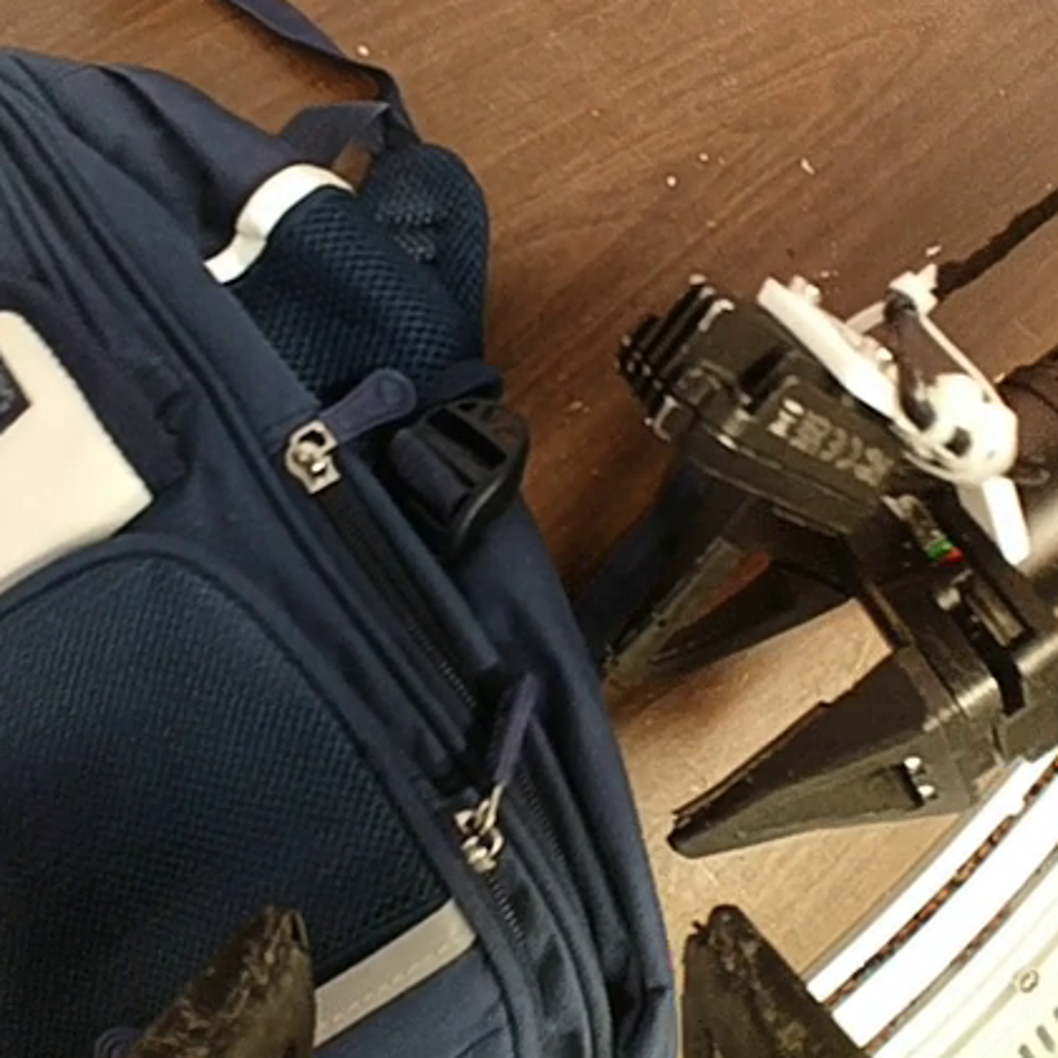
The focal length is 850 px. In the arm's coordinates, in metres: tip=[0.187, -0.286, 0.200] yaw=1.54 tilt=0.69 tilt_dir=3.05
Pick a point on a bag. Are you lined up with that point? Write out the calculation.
Bag: pixel (117, 613)
Going straight down, the gripper lands at: (480, 873)
Offset right in the image ≈ -0.073 m
Offset up in the image ≈ 0.049 m
Image right, in the arm's axes = (cos(yaw), sin(yaw)) = (cos(1.54), sin(1.54)) = (0.031, 1.000)
Image up, in the arm's axes = (-sin(yaw), cos(yaw)) = (-1.000, 0.031)
Move = offset right * image right + offset up * image up = -0.073 * (0.031, 1.000) + 0.049 * (-1.000, 0.031) = (-0.051, -0.071) m
Goal = tip + move = (0.187, -0.286) + (-0.051, -0.071) = (0.136, -0.357) m
Length of the move = sqrt((-0.051)^2 + (-0.071)^2) = 0.087 m
Lined up (within 0.02 m)? 0.087 >= 0.02, so no
